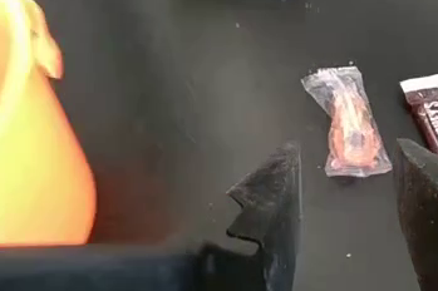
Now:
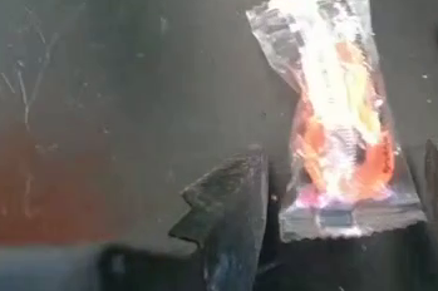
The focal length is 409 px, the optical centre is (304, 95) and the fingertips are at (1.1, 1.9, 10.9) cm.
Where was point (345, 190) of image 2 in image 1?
[355, 159]
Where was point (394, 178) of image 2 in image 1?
[379, 155]
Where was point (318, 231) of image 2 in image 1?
[344, 173]
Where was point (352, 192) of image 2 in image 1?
[358, 160]
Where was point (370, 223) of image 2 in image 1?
[368, 172]
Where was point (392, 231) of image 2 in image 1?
[379, 174]
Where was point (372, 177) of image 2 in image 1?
[368, 154]
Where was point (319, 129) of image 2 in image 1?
[342, 133]
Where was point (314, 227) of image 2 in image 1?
[342, 172]
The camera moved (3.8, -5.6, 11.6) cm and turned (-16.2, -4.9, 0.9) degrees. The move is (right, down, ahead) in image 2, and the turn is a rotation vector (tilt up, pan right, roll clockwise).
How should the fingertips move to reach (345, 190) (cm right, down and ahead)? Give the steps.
In image 1: (355, 159)
Lens distortion: small
With the camera's turn undone = (355, 159) rotated by (16.2, 4.9, -0.9) degrees = (391, 41)
Parallax in y = 41 - 190 = -149 px
Pixels from centre = 41 - 95 = -54 px
Depth = (focal length * move down - pixels from centre * move ahead) / parallax = (409 * (-5.6) - (-54) * 11.6) / (-149) = (-2290.4 - (-626.4)) / (-149) = -1664 / (-149) = 11.2 cm
Right of the camera = (x - centre x) * depth / focal length = (345 - 304) * 11.2 / 409 = 1.1 cm
Down from the camera = (y - centre y) * depth / focal length = (190 - 95) * 11.2 / 409 = 2.6 cm
From the fingertips = (right, down, depth) - fingertips = (1.1, 2.6, 11.2) - (1.1, 1.9, 10.9) = (0.0, 0.7, 0.3) cm
Is that point where the fingertips would close? yes
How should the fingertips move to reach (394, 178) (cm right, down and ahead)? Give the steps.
In image 1: (379, 155)
Lens distortion: small
With the camera's turn undone = (379, 155) rotated by (16.2, 4.9, -0.9) degrees = (416, 37)
Parallax in y = 37 - 178 = -141 px
Pixels from centre = 37 - 95 = -58 px
Depth = (focal length * move down - pixels from centre * move ahead) / parallax = (409 * (-5.6) - (-58) * 11.6) / (-141) = (-2290.4 - (-672.8)) / (-141) = -1617.6 / (-141) = 11.5 cm
Right of the camera = (x - centre x) * depth / focal length = (394 - 304) * 11.5 / 409 = 2.5 cm
Down from the camera = (y - centre y) * depth / focal length = (178 - 95) * 11.5 / 409 = 2.3 cm
From the fingertips = (right, down, depth) - fingertips = (2.5, 2.3, 11.5) - (1.1, 1.9, 10.9) = (1.4, 0.4, 0.6) cm
Is that point where the fingertips would close? yes
